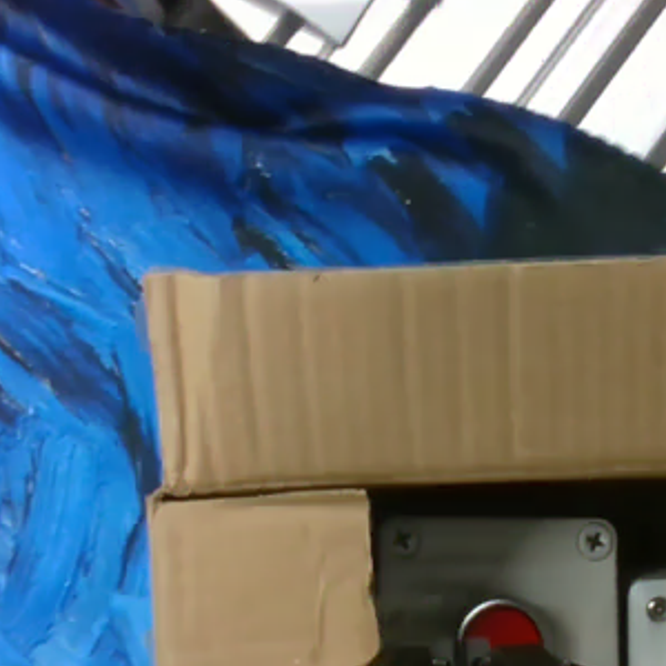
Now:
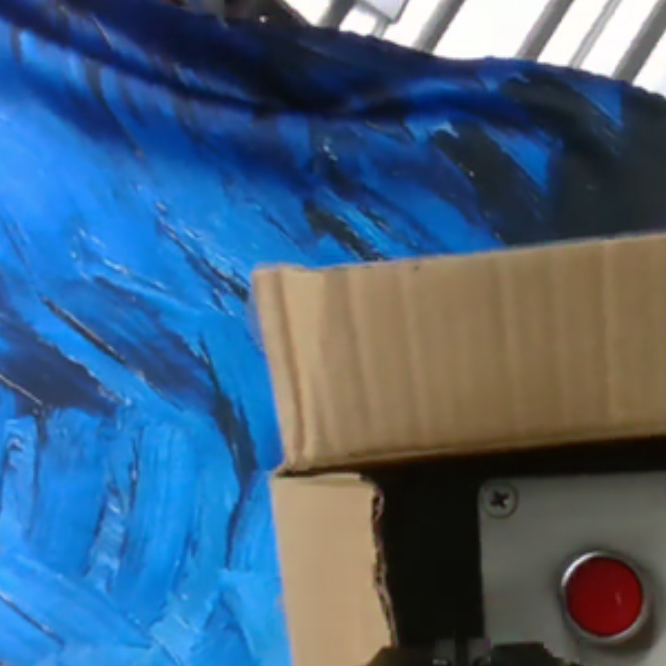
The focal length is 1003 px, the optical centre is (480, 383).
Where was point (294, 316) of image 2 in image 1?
[182, 323]
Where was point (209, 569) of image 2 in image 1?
[101, 591]
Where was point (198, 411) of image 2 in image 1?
[103, 426]
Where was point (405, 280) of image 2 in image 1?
[303, 292]
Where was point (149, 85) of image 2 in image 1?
[80, 87]
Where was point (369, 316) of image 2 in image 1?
[262, 329]
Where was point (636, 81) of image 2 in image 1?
[581, 124]
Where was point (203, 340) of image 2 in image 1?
[115, 352]
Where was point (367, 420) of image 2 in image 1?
[256, 444]
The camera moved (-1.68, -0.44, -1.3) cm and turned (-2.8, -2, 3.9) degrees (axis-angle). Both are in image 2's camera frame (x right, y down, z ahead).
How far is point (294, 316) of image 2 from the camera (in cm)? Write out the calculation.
In image 1: (182, 323)
Lens distortion: small
With the camera's turn undone = (182, 323) rotated by (2.8, 2, -3.9) degrees = (214, 294)
Disparity in x = 214 - 294 = -80 px
Pixels from centre = 214 - 480 = -266 px
Depth = (focal length * move right - pixels from centre * move ahead) / disparity = (1003 * (-1.68) - (-266) * (-1.3)) / (-80) = (-1685.04 - 345.8) / (-80) = -2030.84 / (-80) = 25.4 cm
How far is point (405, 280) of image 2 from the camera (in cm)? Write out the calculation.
In image 1: (303, 292)
Lens distortion: small
With the camera's turn undone = (303, 292) rotated by (2.8, 2, -3.9) degrees = (331, 254)
Disparity in x = 331 - 405 = -74 px
Pixels from centre = 331 - 480 = -149 px
Depth = (focal length * move right - pixels from centre * move ahead) / disparity = (1003 * (-1.68) - (-149) * (-1.3)) / (-74) = (-1685.04 - 193.7) / (-74) = -1878.74 / (-74) = 25.4 cm
